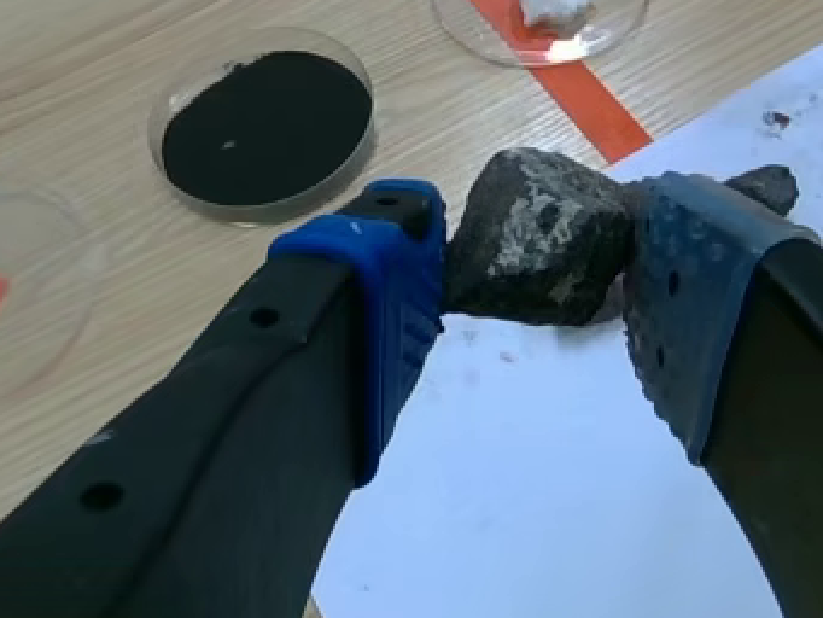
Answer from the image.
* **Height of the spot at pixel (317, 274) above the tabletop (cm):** 19.2
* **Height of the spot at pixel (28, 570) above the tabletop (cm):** 21.9
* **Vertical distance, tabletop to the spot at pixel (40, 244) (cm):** 0.0
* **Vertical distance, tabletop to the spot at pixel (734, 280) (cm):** 19.0
